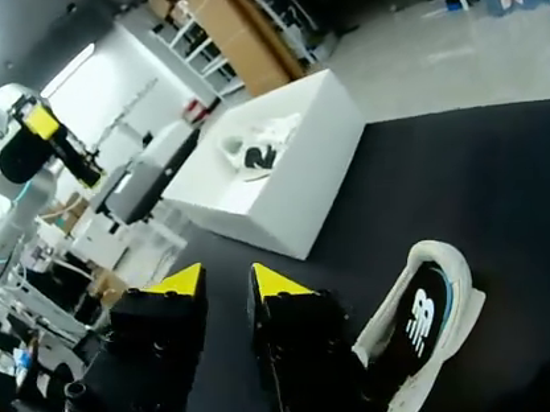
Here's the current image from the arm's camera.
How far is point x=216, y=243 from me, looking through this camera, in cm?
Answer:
about 63.9cm
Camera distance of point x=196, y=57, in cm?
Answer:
about 454.2cm
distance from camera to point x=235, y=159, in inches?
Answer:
about 26.1in
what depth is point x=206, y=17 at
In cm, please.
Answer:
about 290.6cm
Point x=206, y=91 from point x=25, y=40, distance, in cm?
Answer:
about 352.0cm
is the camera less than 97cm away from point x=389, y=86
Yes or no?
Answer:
no
